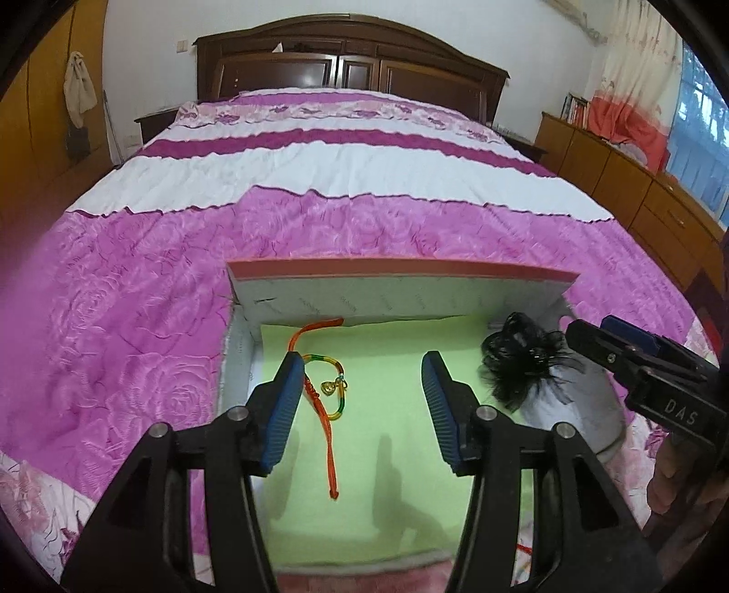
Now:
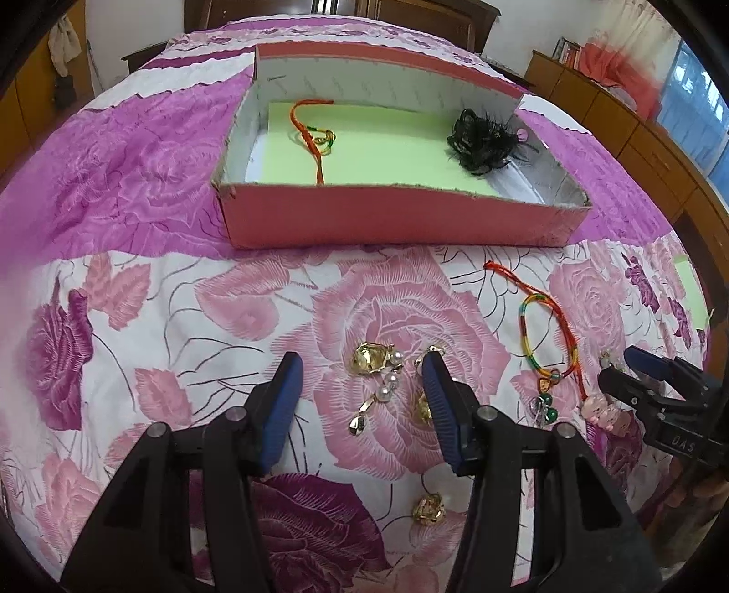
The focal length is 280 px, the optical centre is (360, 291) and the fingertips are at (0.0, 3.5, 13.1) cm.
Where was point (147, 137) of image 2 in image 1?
[123, 350]
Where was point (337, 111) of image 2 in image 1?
[350, 331]
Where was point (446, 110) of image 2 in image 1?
[485, 307]
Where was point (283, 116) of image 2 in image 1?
[280, 342]
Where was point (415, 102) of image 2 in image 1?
[449, 308]
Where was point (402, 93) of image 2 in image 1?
[432, 302]
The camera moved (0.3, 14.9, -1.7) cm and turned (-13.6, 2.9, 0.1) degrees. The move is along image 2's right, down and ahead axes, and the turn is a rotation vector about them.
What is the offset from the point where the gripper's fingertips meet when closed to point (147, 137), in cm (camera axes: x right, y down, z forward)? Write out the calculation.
Match in image 1: (123, 350)
Lens distortion: too large to triangulate
Depth by eye ≈ 16.9 cm
Right of the camera ≈ -19.3 cm
Down from the camera ≈ -13.8 cm
Offset = (right, down, depth) − fingertips = (-19.3, -13.8, 16.9) − (0.0, 3.5, 13.1) = (-19.3, -17.3, 3.8) cm
Is that point where the fingertips would close? no
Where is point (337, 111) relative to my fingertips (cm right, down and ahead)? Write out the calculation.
Match in image 1: (350, 331)
Lens distortion: too large to triangulate
Depth by eye ≈ 22.1 cm
Right of the camera ≈ -2.1 cm
Down from the camera ≈ -16.7 cm
Offset = (right, down, depth) − fingertips = (-2.1, -16.7, 22.1) − (0.0, 3.5, 13.1) = (-2.1, -20.2, 9.0) cm
Is that point where the fingertips would close? no
